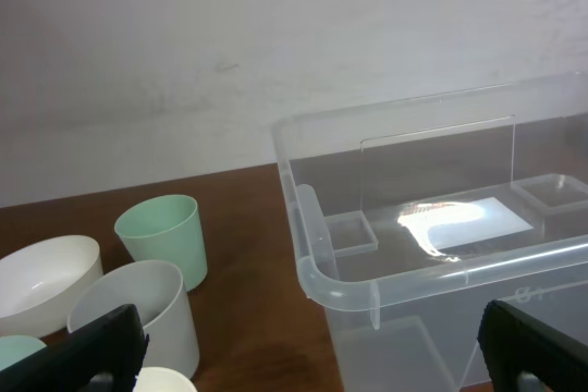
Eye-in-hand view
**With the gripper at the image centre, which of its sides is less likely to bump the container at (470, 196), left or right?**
left

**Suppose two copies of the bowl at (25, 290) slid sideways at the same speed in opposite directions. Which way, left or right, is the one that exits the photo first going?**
left

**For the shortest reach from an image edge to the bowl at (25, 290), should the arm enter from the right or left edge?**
left

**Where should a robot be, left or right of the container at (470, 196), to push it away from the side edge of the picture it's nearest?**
right

